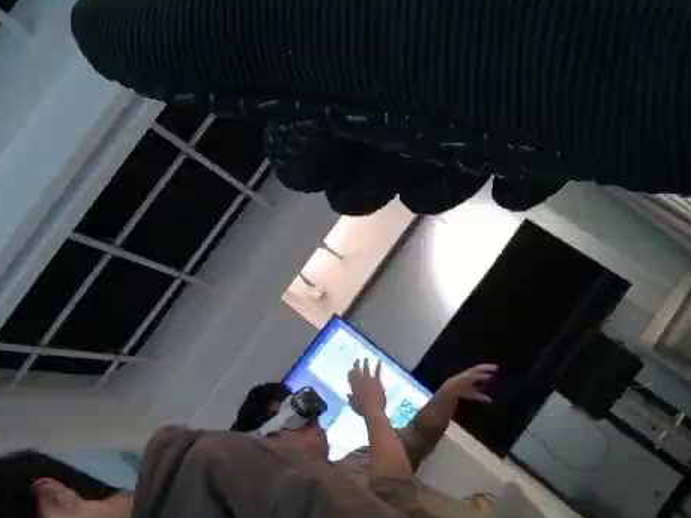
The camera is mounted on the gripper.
**Estimate the true distance between the surface at x=84, y=517 and the surface at x=41, y=511. Round it.**
approx 2 inches

**If I drew a straight line from the surface at x=54, y=515 to the surface at x=0, y=499, how long would it be? Round it.**
Looks like 2 inches.

**What's the distance to the surface at x=208, y=503 from the camera position? Round it.**
The camera is 27 inches from the surface at x=208, y=503.

**Tell me the distance from the viewpoint to the surface at x=84, y=517. Round it.**
28 inches or so.

